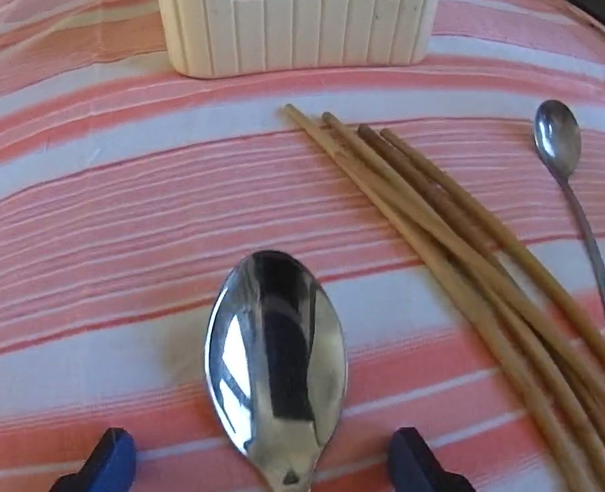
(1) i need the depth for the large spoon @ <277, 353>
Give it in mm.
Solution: The depth is 104 mm.
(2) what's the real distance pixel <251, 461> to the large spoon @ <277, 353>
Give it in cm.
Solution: About 3.0 cm, straight-line.
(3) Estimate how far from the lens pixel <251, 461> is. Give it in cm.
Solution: The depth is 9.6 cm.
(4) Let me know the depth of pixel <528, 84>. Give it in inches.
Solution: The camera is 9.6 in from pixel <528, 84>.
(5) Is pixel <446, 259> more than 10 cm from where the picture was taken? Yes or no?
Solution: Yes
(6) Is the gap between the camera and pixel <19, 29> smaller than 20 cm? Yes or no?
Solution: No
